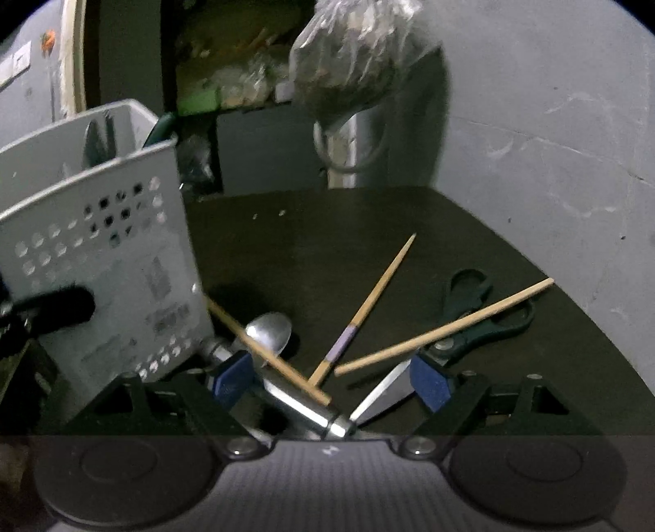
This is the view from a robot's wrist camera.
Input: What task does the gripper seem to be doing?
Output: Sorting utensils, perhaps into the basket
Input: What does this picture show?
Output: A gripper reaches over a dark table holding chopsticks, scissors and a spoon, with a pale perforated basket on the left.
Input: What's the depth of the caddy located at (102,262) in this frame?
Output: The camera is 4.7 in from the caddy located at (102,262).
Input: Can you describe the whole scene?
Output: A dark table with a curved edge stands by a grey wall, with wooden chopsticks, dark-handled scissors and a metal spoon lying on it. A pale plastic basket with round holes is on the left, and a mug with clear plastic in it is at the back. The black gripper with blue tips is at the bottom of the view.
